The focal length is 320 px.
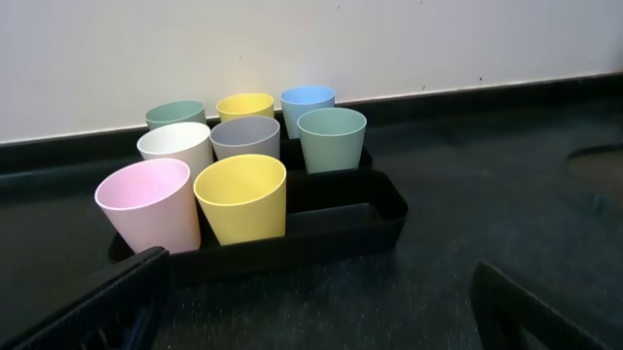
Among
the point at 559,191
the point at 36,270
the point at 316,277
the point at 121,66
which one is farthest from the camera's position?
the point at 121,66

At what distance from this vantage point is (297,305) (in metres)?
0.252

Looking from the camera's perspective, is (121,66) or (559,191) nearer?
(559,191)

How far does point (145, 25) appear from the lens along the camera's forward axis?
0.407 m

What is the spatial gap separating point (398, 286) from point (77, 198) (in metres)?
0.408

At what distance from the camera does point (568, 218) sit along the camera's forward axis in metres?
0.322

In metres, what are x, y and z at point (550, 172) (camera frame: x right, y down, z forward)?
(0.310, -0.004, 0.394)

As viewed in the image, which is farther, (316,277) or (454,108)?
(454,108)

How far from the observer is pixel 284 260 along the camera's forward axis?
275mm

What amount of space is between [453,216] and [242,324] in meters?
0.236

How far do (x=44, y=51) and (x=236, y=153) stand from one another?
1.038 feet

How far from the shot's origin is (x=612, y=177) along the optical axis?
382 mm

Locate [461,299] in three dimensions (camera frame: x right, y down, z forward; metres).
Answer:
(0.124, 0.098, 0.248)

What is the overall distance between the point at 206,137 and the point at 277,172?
0.345ft

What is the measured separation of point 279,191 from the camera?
24.3cm

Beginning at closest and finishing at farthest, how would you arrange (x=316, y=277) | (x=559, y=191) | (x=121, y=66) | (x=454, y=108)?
1. (x=316, y=277)
2. (x=559, y=191)
3. (x=121, y=66)
4. (x=454, y=108)

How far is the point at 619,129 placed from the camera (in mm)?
482

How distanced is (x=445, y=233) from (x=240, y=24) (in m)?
0.364

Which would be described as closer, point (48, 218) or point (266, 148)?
point (266, 148)

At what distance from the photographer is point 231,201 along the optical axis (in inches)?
11.34

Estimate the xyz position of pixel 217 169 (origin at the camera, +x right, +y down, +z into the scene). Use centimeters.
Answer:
(-7.5, -0.5, 27.3)

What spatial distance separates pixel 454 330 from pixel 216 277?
0.193 meters

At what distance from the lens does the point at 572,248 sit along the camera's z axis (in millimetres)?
288
